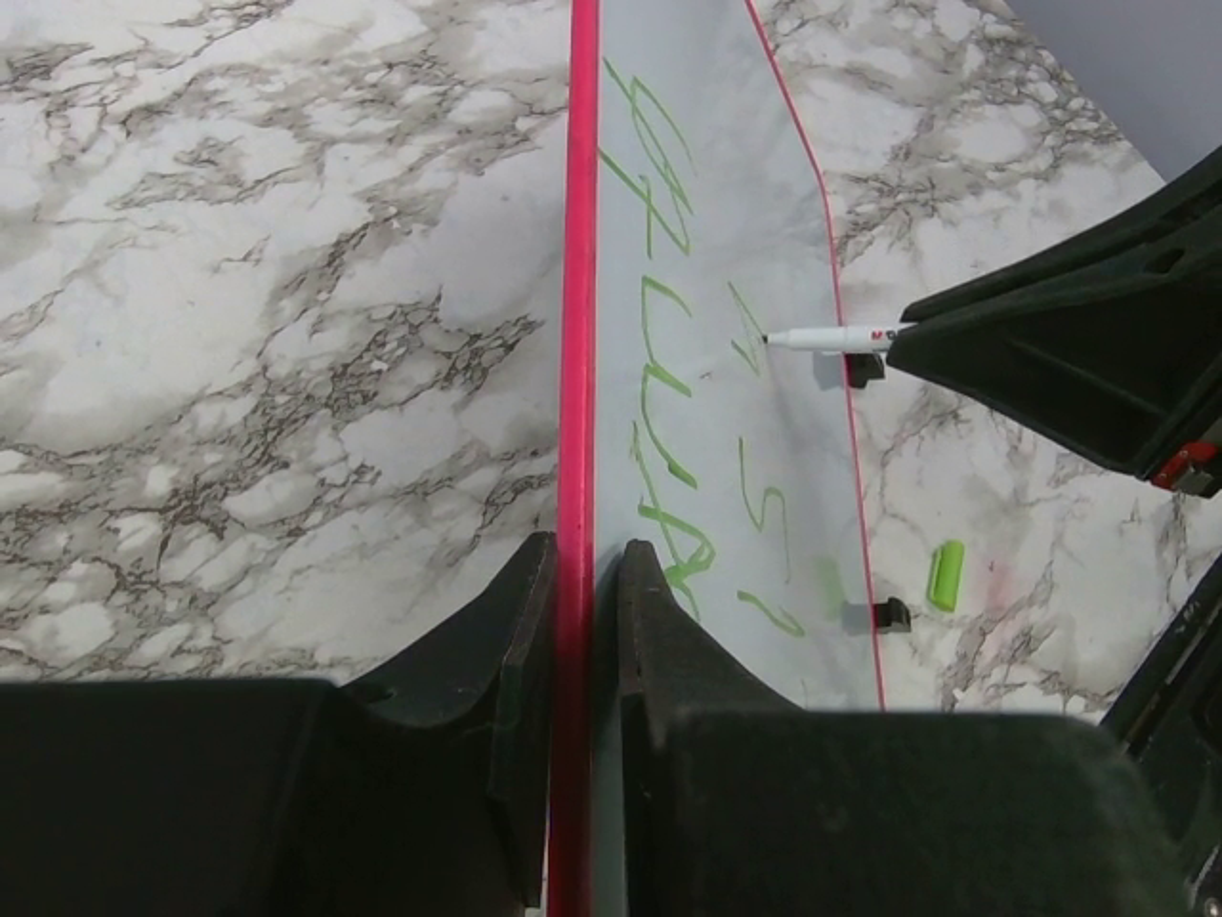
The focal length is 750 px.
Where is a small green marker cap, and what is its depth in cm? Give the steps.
Location: (948, 558)
Edge pixels: (940, 608), (951, 542)
Span in the image = √((951 − 940)² + (608 − 542)²) = 67 px
Real span ≈ 4.0 cm
Depth = focal length × real span ÷ span in the image = 750 × 4.0 ÷ 67 = 44.8 cm
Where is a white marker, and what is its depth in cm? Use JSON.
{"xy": [846, 339], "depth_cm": 26.3}
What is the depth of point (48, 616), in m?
0.302
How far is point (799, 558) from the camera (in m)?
0.275
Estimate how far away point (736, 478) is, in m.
0.221
